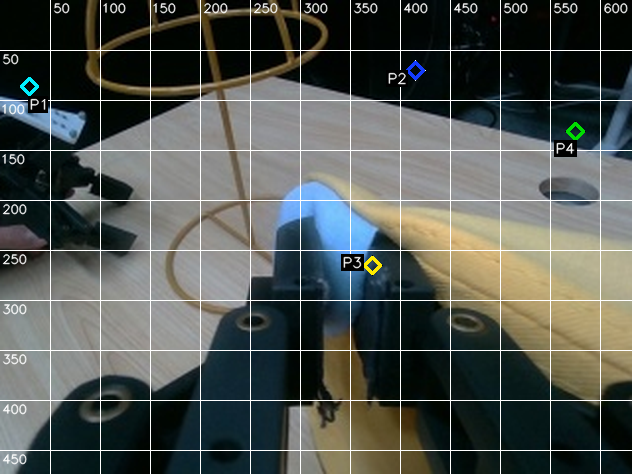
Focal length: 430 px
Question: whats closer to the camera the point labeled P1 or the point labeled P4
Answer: The point labeled P1

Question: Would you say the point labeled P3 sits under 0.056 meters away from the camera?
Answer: No

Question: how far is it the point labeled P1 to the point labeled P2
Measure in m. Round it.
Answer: 1.3 meters

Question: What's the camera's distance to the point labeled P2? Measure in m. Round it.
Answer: 1.5 meters

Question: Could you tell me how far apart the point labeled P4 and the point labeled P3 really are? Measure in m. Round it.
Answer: 2.0 meters

